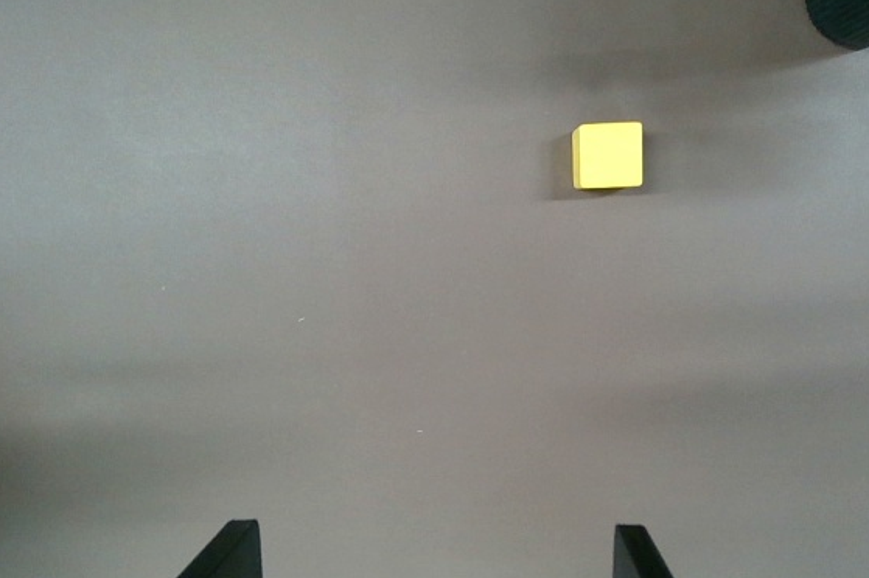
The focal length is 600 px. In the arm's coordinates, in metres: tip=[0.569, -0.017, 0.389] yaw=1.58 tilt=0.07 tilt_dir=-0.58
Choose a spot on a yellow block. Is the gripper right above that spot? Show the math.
Yellow block: at (608, 148)
Spot straight below the gripper: (482, 312)
Offset right in the image ≈ 0.102 m
Offset up in the image ≈ 0.138 m
Image right, in the arm's axes = (cos(yaw), sin(yaw)) = (cos(1.58), sin(1.58)) = (-0.009, 1.000)
Image up, in the arm's axes = (-sin(yaw), cos(yaw)) = (-1.000, -0.009)
Move = offset right × image right + offset up × image up = 0.102 × (-0.009, 1.000) + 0.138 × (-1.000, -0.009) = (-0.139, 0.101) m
Goal = tip + move = (0.569, -0.017) + (-0.139, 0.101) = (0.430, 0.084) m
Length of the move = √((-0.139)² + 0.101²) = 0.172 m
Lined up (within 0.02 m)? 0.172 ≥ 0.02, so no
